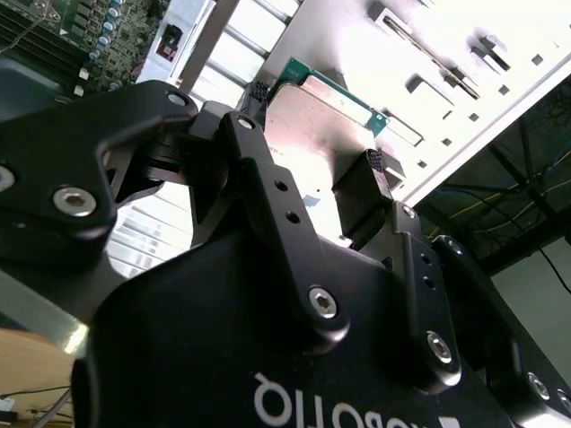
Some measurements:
Taking depth into account, the surface at x=432, y=179 and the cpu at pixel x=325, y=109 are 38.4 cm apart.
The camera is separated from the surface at x=12, y=368 by 106.9 cm.
In terms of distance to the camera, between the surface at x=432, y=179 and the cpu at pixel x=325, y=109 the larger belongs to the surface at x=432, y=179.
Given the surface at x=253, y=136 and the surface at x=494, y=158, the farther one from the lens is the surface at x=494, y=158.
Seen from the camera, of the surface at x=527, y=65 and the surface at x=478, y=222 the further one is the surface at x=478, y=222.
A straight line from the surface at x=527, y=65 to the surface at x=12, y=368 would be 144.1 cm long.
